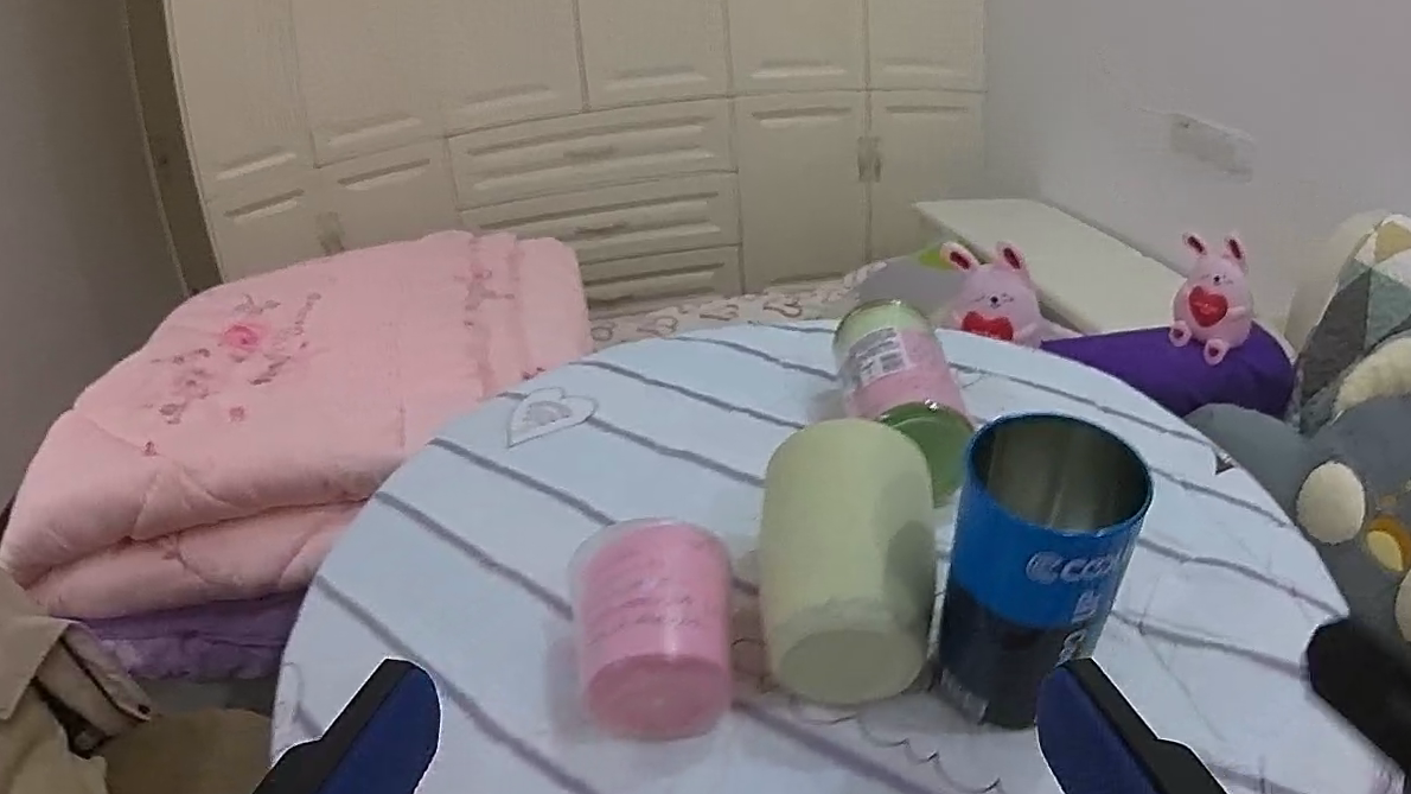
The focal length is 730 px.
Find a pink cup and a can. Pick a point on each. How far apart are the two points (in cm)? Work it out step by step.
Pink cup: pixel (646, 583), depth ≈ 26.9 cm
Can: pixel (1055, 496), depth ≈ 25.4 cm
Gap in the image plane ≈ 15.6 cm
Depth gap = 26.9 - 25.4 = 1.5 cm
Total distance = √(gap in the image plane² + depth gap²) = √(15.6² + 1.5²) = 15.7 cm
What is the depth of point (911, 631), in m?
0.253
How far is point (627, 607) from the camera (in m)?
0.262
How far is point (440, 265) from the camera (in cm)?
133.3
